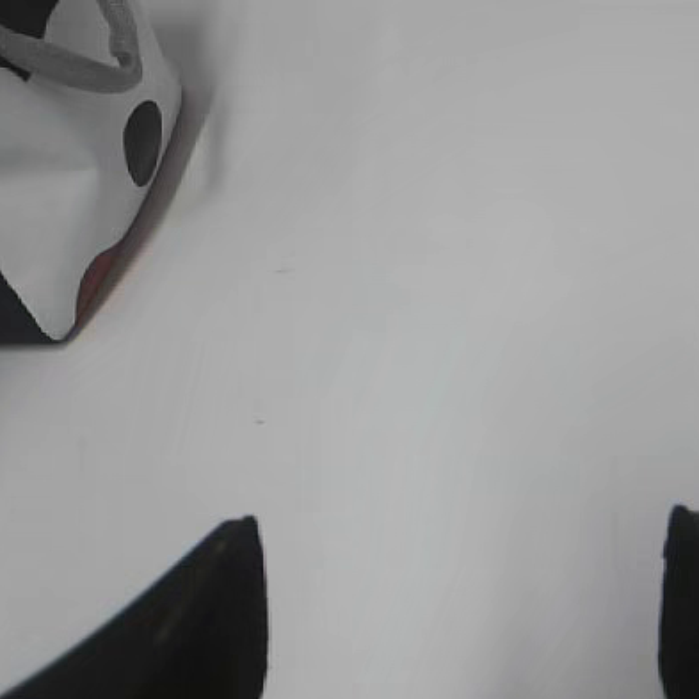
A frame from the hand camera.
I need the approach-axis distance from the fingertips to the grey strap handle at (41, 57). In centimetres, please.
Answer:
31.8 cm.
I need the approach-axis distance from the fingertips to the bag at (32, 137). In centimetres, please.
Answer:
33.3 cm.
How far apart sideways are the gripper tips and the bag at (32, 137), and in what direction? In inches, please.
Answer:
Left 7.7 in.
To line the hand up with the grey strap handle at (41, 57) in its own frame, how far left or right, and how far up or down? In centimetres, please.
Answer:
Left 17.8 cm, up 4.8 cm.
